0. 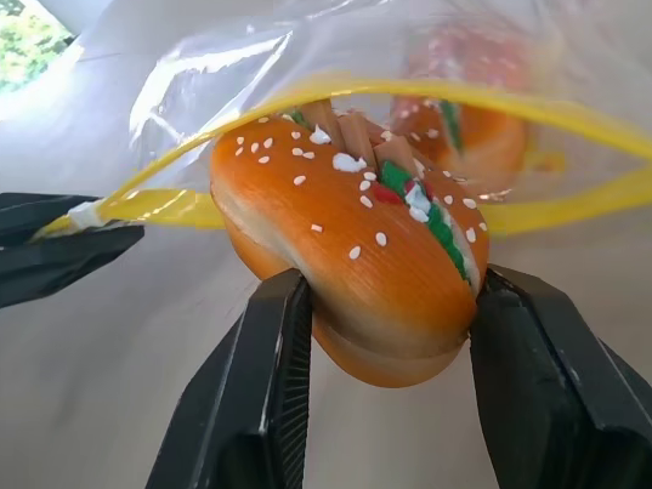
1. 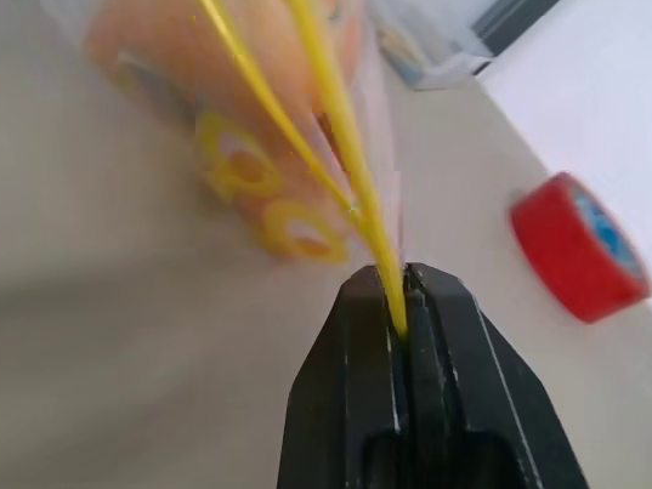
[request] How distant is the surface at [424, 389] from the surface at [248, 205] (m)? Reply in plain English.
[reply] A string stretched from the surface at [248, 205] to the surface at [424, 389] would measure 0.116 metres.
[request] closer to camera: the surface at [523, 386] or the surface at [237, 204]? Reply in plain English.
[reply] In the comparison between the surface at [523, 386] and the surface at [237, 204], the closer to the camera is the surface at [523, 386].
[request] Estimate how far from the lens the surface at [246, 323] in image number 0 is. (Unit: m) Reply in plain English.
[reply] The z-distance from the camera to the surface at [246, 323] in image number 0 is 0.072 metres.
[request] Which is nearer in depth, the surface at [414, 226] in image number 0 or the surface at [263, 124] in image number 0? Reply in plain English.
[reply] Of the surface at [263, 124] in image number 0 and the surface at [414, 226] in image number 0, the one nearer the lens is the surface at [414, 226] in image number 0.
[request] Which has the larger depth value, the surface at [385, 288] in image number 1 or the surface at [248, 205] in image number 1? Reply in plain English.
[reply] Between the surface at [385, 288] in image number 1 and the surface at [248, 205] in image number 1, the more distant from the lens is the surface at [248, 205] in image number 1.
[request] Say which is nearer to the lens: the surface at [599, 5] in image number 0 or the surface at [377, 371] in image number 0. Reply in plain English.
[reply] Between the surface at [377, 371] in image number 0 and the surface at [599, 5] in image number 0, the nearer to the camera turns out to be the surface at [377, 371] in image number 0.
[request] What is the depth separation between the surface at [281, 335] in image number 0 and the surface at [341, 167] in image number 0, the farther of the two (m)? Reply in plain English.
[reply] The range offset of the surface at [341, 167] in image number 0 beyond the surface at [281, 335] in image number 0 is 0.020 metres.
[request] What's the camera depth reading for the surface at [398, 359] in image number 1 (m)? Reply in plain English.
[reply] From the lens, the surface at [398, 359] in image number 1 is about 0.066 metres away.
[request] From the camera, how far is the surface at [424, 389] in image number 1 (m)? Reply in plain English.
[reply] Seen from the camera, the surface at [424, 389] in image number 1 lies at a depth of 0.062 metres.
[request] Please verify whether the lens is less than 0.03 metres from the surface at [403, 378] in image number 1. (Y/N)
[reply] N
